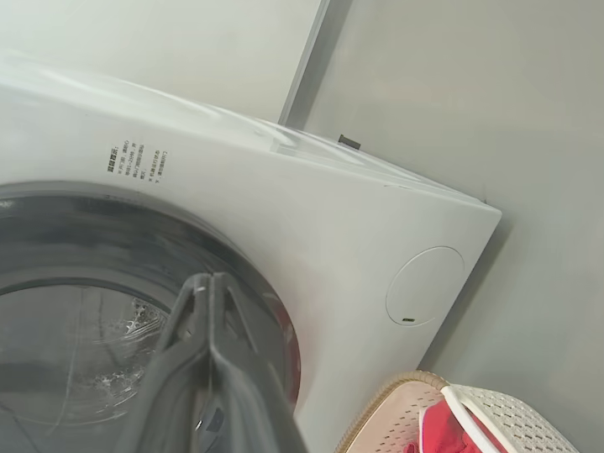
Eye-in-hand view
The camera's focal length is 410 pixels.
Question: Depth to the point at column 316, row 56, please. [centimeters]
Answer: I'd estimate 109.2 centimeters.

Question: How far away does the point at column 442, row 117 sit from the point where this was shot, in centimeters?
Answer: Maybe 73.3 centimeters.

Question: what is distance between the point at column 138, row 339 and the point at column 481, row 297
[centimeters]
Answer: Best guess: 44.2 centimeters.

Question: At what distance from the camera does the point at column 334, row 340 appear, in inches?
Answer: The depth is 20.2 inches.

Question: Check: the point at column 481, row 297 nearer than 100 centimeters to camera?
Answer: Yes.

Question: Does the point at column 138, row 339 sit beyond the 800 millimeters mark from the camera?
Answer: No.

